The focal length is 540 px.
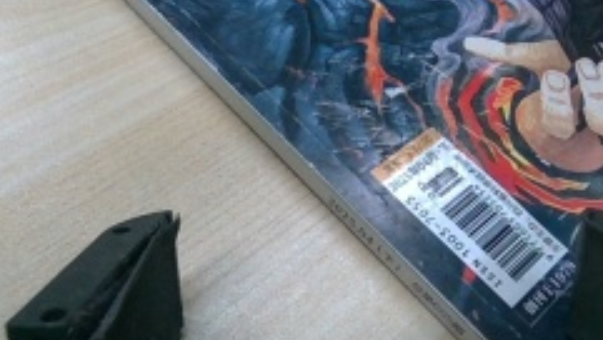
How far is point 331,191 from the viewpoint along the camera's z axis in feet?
0.379

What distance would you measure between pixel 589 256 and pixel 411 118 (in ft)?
0.175

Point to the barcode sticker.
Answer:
(479,218)

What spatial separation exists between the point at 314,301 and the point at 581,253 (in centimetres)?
5.0

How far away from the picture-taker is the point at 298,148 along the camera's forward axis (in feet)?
0.391

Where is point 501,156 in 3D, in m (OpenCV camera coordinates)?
(0.045, -0.003, 0.120)

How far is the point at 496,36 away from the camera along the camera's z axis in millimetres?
142

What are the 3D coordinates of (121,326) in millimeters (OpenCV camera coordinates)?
(-23, 20, 68)

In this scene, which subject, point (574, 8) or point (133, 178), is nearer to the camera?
point (133, 178)

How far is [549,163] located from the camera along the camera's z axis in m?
0.120

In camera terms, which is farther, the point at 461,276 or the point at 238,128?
the point at 238,128

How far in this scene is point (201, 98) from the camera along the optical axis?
13.6 cm

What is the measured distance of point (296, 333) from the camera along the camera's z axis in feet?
0.338

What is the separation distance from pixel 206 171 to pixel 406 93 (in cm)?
5.0

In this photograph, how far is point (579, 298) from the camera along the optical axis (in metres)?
0.089

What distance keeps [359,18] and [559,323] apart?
8.8 cm

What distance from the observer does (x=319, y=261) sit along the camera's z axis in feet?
0.368

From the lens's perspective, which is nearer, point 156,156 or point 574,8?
point 156,156
